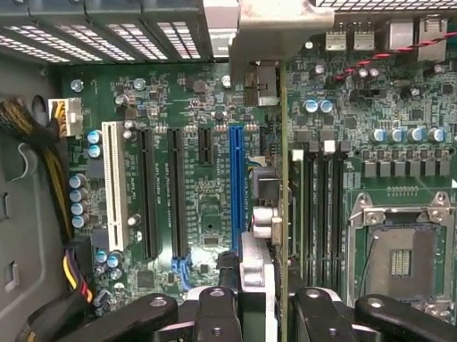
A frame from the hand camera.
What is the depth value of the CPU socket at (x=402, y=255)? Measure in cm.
Around 24.9 centimeters

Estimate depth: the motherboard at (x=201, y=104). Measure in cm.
Around 23.7 centimeters

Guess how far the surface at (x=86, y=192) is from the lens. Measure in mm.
Around 243 millimeters

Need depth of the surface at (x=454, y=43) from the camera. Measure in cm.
Around 22.6 centimeters

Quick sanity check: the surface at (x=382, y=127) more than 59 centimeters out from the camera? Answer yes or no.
No

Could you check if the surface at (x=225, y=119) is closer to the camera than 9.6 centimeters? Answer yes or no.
No

